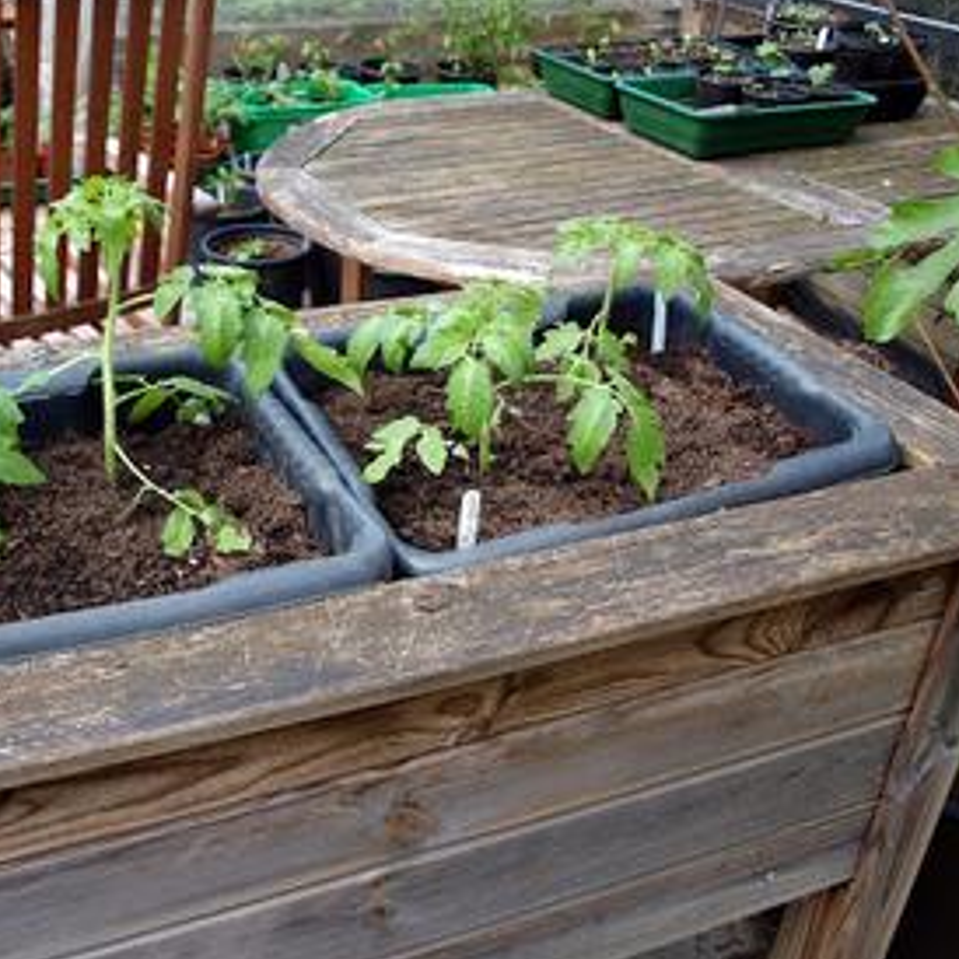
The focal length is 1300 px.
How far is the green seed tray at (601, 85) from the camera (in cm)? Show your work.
Edge pixels: (533, 65), (686, 67)
Real size: about 32.5 cm
Apparent size = sqrt((686 - 533)^2 + (67 - 65)^2) = 153 px
Distance = focal length * real size / apparent size = 1300 * 32.5 / 153 = 276.1 cm
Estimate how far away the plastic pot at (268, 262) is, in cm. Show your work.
Edge pixels: (200, 234), (311, 290)
Real size: about 26.3 cm
Apparent size = sqrt((311 - 200)^2 + (290 - 234)^2) = 124 px
Distance = focal length * real size / apparent size = 1300 * 26.3 / 124 = 275.7 cm
